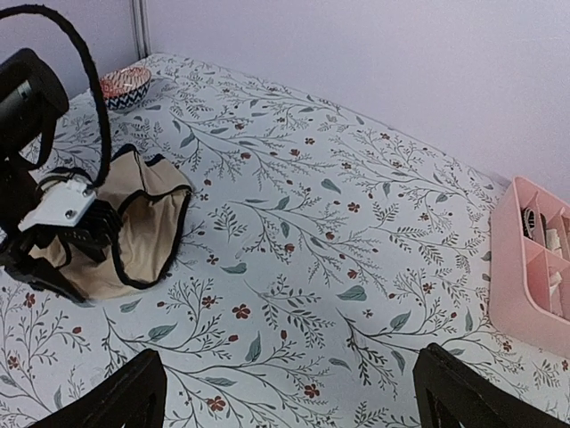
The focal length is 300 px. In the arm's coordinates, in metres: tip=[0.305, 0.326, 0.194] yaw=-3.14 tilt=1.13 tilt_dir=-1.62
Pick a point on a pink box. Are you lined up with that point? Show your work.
Pink box: pixel (523, 305)
Spot straight below the gripper: (269, 402)
Gap right in the image: about 0.263 m
Gap up in the image: about 0.057 m
Image right, in the arm's axes = (cos(yaw), sin(yaw)) = (cos(-3.14), sin(-3.14)) = (-1.000, -0.002)
Image up, in the arm's axes = (-sin(yaw), cos(yaw)) = (0.002, -1.000)
Move = gap right * image right + gap up * image up = 0.263 * (-1.000, -0.002) + 0.057 * (0.002, -1.000) = (-0.263, -0.058) m
Target = tip + move = (0.305, 0.326) + (-0.263, -0.058) = (0.042, 0.268) m
Length of the move = sqrt((-0.263)^2 + (-0.058)^2) = 0.269 m
Lined up (within 0.02 m)? 0.269 >= 0.02, so no
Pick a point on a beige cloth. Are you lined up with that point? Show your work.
Beige cloth: pixel (149, 195)
Spot straight below the gripper: (269, 402)
Gap right in the image: about -0.154 m
Gap up in the image: about 0.221 m
Image right, in the arm's axes = (cos(yaw), sin(yaw)) = (cos(-3.14), sin(-3.14)) = (-1.000, -0.002)
Image up, in the arm's axes = (-sin(yaw), cos(yaw)) = (0.002, -1.000)
Move = gap right * image right + gap up * image up = -0.154 * (-1.000, -0.002) + 0.221 * (0.002, -1.000) = (0.154, -0.221) m
Target = tip + move = (0.305, 0.326) + (0.154, -0.221) = (0.459, 0.105) m
Length of the move = sqrt(0.154^2 + (-0.221)^2) = 0.269 m
Lined up (within 0.02 m)? 0.269 >= 0.02, so no
